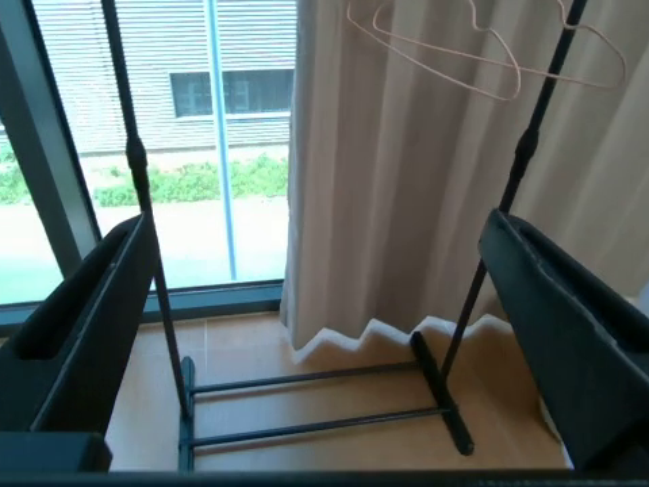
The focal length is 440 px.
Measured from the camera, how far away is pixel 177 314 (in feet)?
4.982

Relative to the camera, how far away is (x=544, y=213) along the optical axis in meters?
1.328

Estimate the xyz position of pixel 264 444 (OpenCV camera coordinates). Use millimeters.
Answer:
(-175, 582, 1272)

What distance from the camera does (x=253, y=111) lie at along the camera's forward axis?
1.208 metres

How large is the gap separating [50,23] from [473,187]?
3.687ft

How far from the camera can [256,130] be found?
1.243 meters

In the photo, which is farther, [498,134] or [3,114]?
[498,134]

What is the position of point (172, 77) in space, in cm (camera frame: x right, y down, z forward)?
(-39.2, -42.6, 111.4)

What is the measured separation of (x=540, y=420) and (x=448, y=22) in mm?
1165

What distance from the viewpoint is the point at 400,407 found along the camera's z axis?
54.73 inches

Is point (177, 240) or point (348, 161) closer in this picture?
point (348, 161)

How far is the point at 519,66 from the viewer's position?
3.358ft

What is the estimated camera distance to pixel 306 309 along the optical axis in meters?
1.335

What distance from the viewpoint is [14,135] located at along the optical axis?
965 millimetres

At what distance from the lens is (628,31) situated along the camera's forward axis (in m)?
1.036

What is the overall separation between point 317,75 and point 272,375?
36.73 inches

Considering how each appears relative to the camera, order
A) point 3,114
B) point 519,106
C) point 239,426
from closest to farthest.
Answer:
1. point 3,114
2. point 519,106
3. point 239,426

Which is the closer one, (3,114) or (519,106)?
(3,114)

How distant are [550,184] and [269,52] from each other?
0.836 metres

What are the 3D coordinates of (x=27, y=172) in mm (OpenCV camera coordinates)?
(-725, -174, 1027)

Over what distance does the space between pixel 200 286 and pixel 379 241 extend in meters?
0.696

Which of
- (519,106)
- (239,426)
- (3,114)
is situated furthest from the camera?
(239,426)

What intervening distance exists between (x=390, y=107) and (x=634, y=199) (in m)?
0.823
